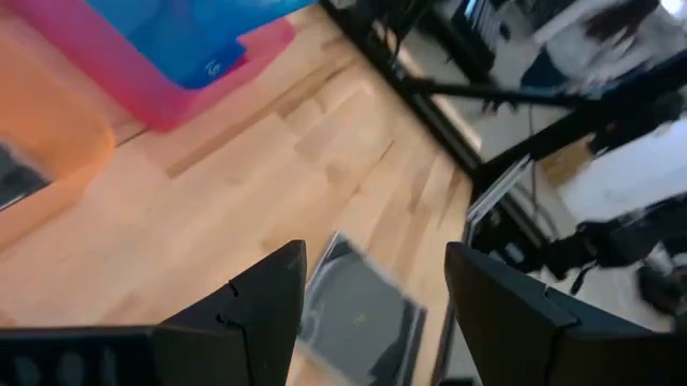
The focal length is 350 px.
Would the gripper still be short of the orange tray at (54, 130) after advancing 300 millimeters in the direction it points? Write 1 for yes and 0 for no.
0
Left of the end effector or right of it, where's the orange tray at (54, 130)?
The orange tray at (54, 130)? left.
